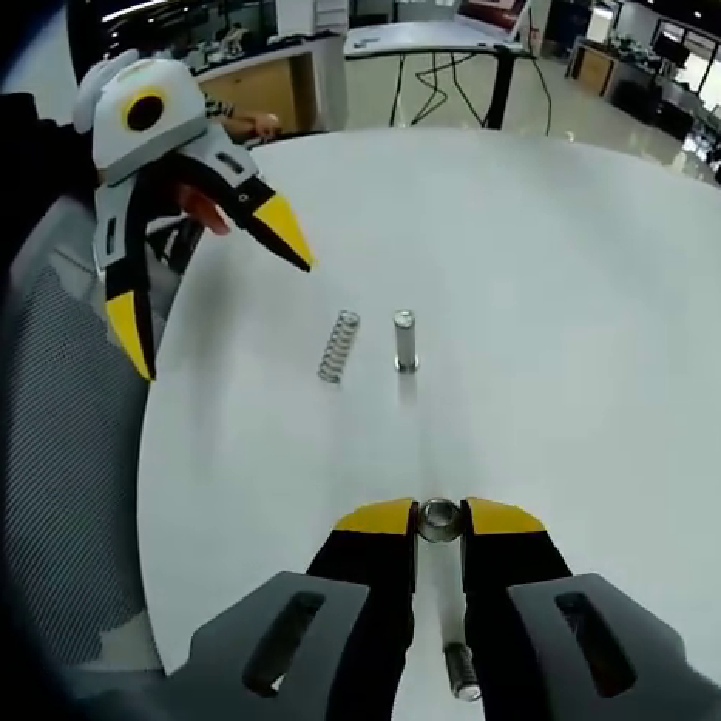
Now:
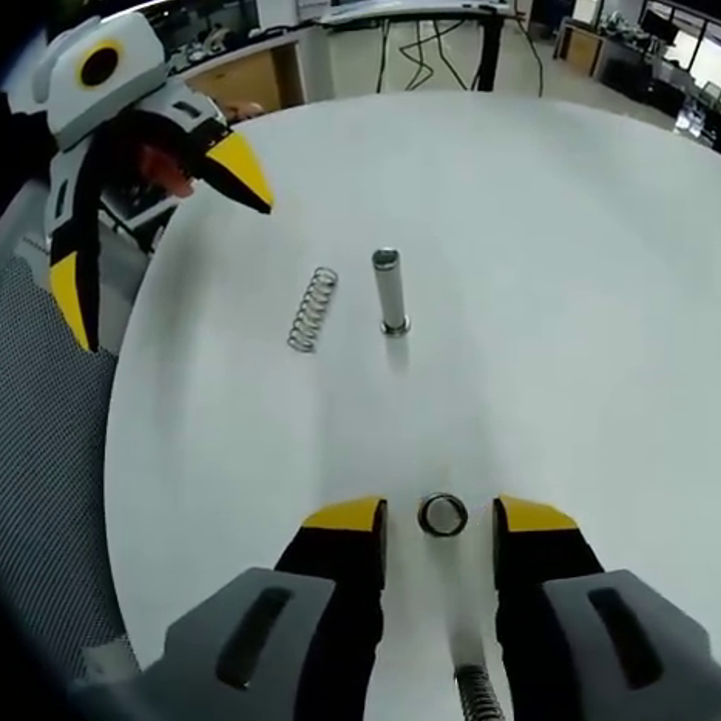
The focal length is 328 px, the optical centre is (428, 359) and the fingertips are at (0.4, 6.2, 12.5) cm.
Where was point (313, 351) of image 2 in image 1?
[339, 382]
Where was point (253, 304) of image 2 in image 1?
[284, 337]
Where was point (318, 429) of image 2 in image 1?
[342, 448]
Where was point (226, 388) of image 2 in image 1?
[260, 409]
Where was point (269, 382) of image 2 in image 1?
[299, 407]
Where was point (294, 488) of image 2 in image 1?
[316, 500]
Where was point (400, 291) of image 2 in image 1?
[414, 341]
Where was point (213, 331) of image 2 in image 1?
[246, 356]
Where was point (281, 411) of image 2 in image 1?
[310, 432]
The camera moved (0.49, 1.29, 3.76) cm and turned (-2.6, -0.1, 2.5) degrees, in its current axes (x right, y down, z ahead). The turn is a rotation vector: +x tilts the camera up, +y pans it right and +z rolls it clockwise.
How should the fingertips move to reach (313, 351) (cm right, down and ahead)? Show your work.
Match in image 1: (339, 382)
Lens distortion: small
With the camera's turn undone = (339, 382) rotated by (2.6, 0.1, -2.5) degrees = (341, 371)
Parallax in x = 341 - 313 = 28 px
Pixels from centre = 341 - 428 = -87 px
Depth = (focal length · move right - pixels from centre · move ahead) / parallax = (328 · 0.49 - (-87) · 3.76) / 28 = (160.72 - (-327.12)) / 28 = 487.84 / 28 = 17.4 cm
Right of the camera ≈ -6.3 cm
Down from the camera ≈ -0.5 cm
Offset = (right, down, depth) - fingertips = (-6.3, -0.5, 17.4) - (0.4, 6.2, 12.5) = (-6.7, -6.7, 4.9) cm
Between the fingers? no
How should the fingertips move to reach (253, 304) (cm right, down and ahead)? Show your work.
Match in image 1: (284, 337)
Lens distortion: too large to triangulate
Depth by eye ≈ 19.1 cm
Right of the camera ≈ -11.4 cm
Down from the camera ≈ -3.6 cm
Offset = (right, down, depth) - fingertips = (-11.4, -3.6, 19.1) - (0.4, 6.2, 12.5) = (-11.8, -9.8, 6.6) cm
Between the fingers? no
